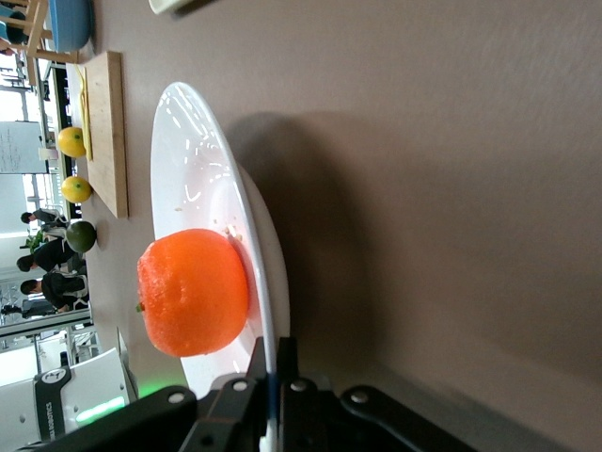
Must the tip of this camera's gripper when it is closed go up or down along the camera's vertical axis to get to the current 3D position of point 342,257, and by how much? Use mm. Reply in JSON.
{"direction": "up", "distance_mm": 46}

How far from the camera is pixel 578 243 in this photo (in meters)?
0.094

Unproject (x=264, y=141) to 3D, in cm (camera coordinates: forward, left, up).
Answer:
(21.5, 2.3, 5.1)

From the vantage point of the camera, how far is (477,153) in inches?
4.47

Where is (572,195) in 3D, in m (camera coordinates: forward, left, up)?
(0.094, -0.070, 0.008)

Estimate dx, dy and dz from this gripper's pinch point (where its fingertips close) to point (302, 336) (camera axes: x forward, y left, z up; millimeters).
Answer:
(39, -10, -1)

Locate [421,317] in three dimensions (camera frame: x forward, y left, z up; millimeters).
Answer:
(137, -45, -34)

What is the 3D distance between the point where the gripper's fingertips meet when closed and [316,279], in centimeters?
4.4

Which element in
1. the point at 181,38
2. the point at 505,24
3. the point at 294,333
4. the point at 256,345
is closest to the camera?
the point at 505,24

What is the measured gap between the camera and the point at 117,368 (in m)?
0.707

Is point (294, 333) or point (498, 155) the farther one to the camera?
point (294, 333)

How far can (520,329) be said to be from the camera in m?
0.108

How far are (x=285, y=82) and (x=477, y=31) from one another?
0.105m

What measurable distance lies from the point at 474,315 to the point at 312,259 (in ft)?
0.286

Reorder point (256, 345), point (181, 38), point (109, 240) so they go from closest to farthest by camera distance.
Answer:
1. point (256, 345)
2. point (181, 38)
3. point (109, 240)

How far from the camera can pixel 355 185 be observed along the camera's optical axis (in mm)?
158

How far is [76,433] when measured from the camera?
0.094 meters

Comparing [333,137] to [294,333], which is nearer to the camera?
[333,137]

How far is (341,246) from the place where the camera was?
16.9 centimetres

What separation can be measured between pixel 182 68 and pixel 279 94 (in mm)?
163

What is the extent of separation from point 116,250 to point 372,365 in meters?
0.666

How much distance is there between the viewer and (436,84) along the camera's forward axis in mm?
122

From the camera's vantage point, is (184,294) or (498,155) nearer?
(498,155)

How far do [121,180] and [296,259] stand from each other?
17.95 inches

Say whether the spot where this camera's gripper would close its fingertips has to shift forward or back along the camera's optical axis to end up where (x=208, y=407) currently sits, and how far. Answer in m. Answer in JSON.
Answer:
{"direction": "back", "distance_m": 0.051}

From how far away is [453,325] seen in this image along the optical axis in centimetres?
12.6

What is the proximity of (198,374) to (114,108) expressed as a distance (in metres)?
0.430
